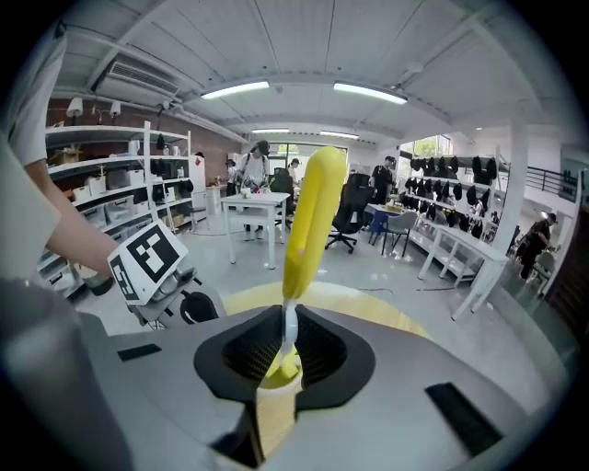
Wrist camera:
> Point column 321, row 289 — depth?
38.1 centimeters or so.
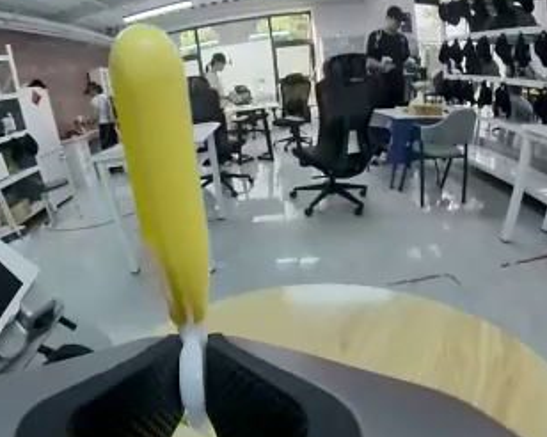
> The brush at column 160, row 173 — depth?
7.8 centimeters or so.
